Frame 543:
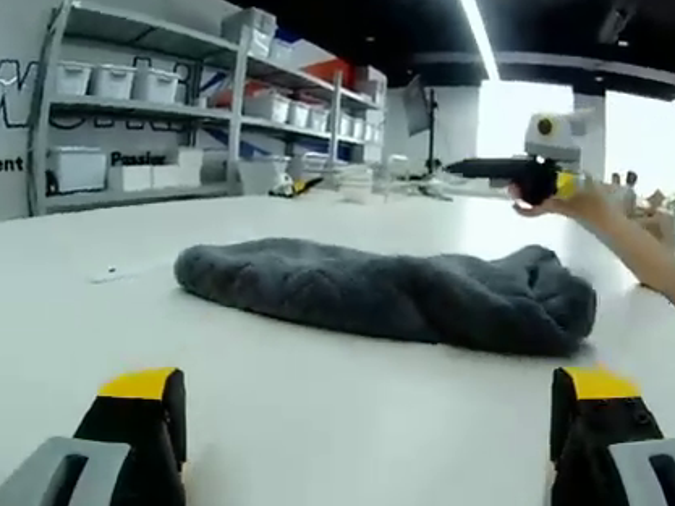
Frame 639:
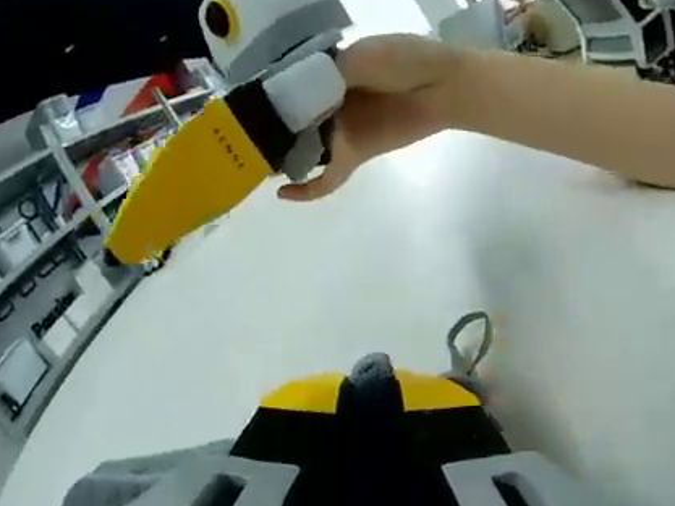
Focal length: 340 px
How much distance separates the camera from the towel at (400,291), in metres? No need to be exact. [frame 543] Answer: 0.24 m
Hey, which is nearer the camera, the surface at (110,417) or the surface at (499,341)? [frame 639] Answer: the surface at (499,341)
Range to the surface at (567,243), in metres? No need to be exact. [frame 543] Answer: 0.62 m
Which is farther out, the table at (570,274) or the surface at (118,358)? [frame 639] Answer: the surface at (118,358)
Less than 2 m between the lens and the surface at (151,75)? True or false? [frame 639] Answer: false
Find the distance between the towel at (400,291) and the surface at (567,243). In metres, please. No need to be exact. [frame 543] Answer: 0.59 m
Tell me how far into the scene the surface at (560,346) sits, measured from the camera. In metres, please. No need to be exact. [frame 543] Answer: 0.20 m
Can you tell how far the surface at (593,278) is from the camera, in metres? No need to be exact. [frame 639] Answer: 0.13 m
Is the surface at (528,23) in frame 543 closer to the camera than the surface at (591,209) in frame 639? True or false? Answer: false
